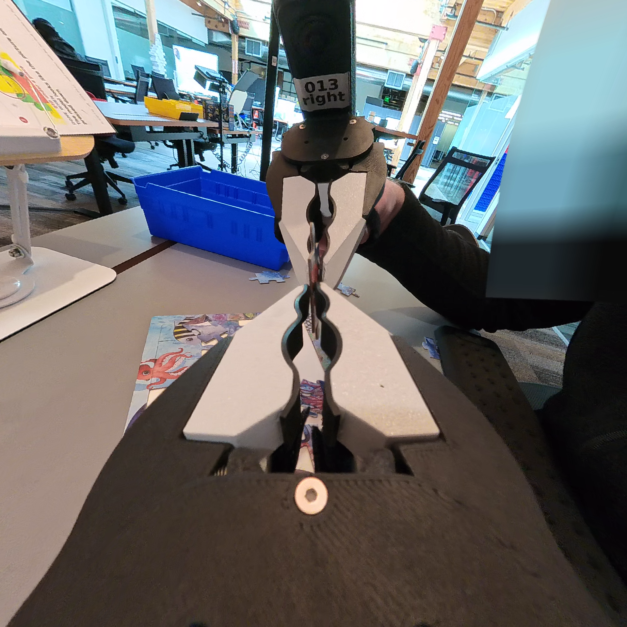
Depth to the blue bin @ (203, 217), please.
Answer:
Around 0.46 metres.
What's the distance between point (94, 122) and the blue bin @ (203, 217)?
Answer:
Around 0.17 metres.
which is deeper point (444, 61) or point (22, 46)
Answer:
Point (444, 61).
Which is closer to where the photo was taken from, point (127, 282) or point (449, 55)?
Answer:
Point (127, 282).
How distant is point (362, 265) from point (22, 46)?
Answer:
Around 0.57 metres.
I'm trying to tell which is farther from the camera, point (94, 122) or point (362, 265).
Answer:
Point (362, 265).
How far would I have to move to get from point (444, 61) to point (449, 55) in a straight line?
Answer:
Around 0.06 metres.
